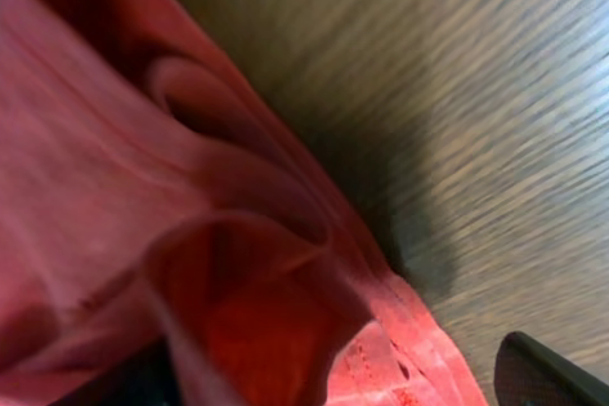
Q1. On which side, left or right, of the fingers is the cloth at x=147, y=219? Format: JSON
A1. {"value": "left"}

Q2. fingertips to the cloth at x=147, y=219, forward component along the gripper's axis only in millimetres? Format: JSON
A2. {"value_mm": 8}

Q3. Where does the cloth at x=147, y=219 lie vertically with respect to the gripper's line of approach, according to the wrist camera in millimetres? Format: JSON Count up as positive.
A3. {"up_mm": 29}

